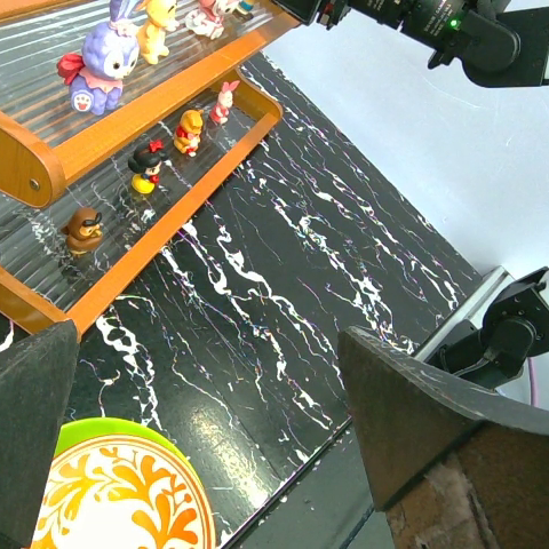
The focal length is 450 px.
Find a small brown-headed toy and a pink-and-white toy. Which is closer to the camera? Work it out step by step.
Small brown-headed toy: pixel (187, 140), depth ≈ 51.2 cm
Pink-and-white toy: pixel (220, 113), depth ≈ 58.1 cm
Comparison: 51.2 < 58.1
Answer: small brown-headed toy
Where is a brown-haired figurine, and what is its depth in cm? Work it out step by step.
Location: (82, 231)
Endpoints: (75, 212), (92, 249)
Size in pixels = √((92 − 75)² + (249 − 212)²) = 41 px
True size ≈ 3.3 cm
Distance from the camera = focal length × true size / size in pixels = 450 × 3.3 / 41 = 36.2 cm
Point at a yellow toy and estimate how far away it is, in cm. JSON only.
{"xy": [151, 54], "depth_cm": 35.0}
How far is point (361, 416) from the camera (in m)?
0.13
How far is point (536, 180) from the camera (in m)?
0.65
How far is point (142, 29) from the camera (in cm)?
34.3
